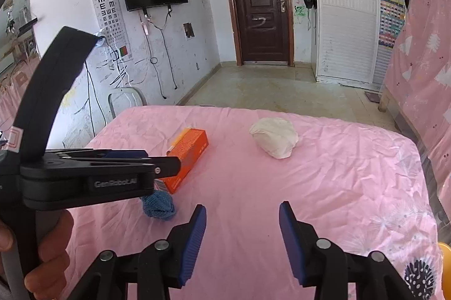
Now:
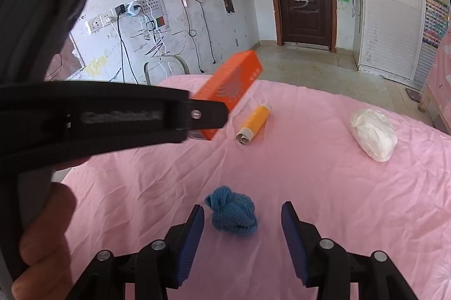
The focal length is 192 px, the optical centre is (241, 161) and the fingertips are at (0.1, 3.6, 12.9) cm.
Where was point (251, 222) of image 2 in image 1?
[167, 208]
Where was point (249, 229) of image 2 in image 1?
[166, 212]
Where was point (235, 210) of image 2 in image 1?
[153, 199]
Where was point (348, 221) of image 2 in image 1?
[243, 207]
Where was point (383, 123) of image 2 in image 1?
[279, 126]
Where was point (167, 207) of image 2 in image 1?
[119, 208]
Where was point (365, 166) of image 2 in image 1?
[267, 164]
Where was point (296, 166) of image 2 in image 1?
[208, 171]
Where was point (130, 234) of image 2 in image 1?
[95, 229]
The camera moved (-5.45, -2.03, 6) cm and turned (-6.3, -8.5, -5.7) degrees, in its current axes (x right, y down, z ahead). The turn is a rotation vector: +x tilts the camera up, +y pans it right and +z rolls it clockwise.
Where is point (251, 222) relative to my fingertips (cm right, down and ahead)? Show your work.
In image 1: (167, 208)
Lens distortion: too large to triangulate
Depth by eye ≈ 12.0 cm
Right of the camera ≈ 0.7 cm
Down from the camera ≈ 4.0 cm
Offset = (right, down, depth) - fingertips = (0.7, 4.0, 12.0) - (0.1, 3.6, 12.9) = (0.6, 0.4, -0.9) cm
Is that point where the fingertips would close? yes
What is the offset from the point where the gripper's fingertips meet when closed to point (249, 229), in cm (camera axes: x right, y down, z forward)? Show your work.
In image 1: (166, 212)
Lens distortion: too large to triangulate
Depth by eye ≈ 12.1 cm
Right of the camera ≈ 0.6 cm
Down from the camera ≈ 4.5 cm
Offset = (right, down, depth) - fingertips = (0.6, 4.5, 12.1) - (0.1, 3.6, 12.9) = (0.5, 0.9, -0.8) cm
Is that point where the fingertips would close? yes
